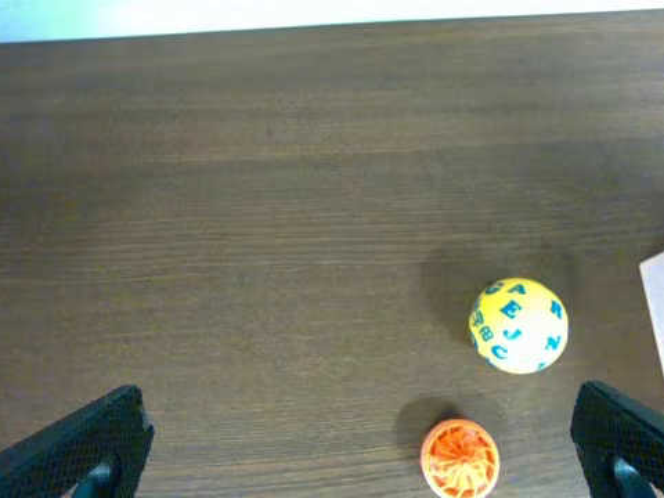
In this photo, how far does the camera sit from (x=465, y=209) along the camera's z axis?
1.239 feet

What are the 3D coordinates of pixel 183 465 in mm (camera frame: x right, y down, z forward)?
(-107, 157, 333)

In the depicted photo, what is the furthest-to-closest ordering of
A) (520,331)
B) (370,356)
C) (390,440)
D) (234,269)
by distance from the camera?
(234,269) → (370,356) → (390,440) → (520,331)

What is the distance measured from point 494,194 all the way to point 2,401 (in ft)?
1.40

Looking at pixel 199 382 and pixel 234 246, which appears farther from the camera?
pixel 234 246

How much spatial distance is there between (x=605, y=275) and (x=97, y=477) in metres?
0.38

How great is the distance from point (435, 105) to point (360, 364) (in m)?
0.24

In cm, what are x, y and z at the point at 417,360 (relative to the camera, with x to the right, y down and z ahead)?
(6.6, 8.6, 34.2)

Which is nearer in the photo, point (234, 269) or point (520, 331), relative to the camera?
point (520, 331)

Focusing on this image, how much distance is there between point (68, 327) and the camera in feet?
1.23

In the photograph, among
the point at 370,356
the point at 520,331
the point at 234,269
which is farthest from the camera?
the point at 234,269

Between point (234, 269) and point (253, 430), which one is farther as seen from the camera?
point (234, 269)

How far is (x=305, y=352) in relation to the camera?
0.35 m

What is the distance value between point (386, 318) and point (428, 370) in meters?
0.05

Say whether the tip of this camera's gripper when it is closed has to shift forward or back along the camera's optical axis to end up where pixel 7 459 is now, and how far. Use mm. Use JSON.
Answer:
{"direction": "back", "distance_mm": 28}

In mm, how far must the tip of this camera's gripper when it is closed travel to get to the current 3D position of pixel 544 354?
231

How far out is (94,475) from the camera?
84 millimetres

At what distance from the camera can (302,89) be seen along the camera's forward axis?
1.412 feet

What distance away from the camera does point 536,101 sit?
40.5cm

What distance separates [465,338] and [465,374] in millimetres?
27

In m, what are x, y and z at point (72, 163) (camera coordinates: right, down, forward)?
(-0.234, -0.077, 0.424)

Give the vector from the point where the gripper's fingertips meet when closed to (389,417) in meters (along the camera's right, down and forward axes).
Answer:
(0.036, 0.091, 0.235)

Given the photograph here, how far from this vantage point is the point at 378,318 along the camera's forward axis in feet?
1.16

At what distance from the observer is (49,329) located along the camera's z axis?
1.231ft

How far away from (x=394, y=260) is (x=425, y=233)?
3.6cm

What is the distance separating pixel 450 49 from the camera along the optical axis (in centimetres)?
43.2

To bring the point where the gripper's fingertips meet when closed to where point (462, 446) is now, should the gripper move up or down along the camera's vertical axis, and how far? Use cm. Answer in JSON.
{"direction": "down", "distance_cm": 9.9}
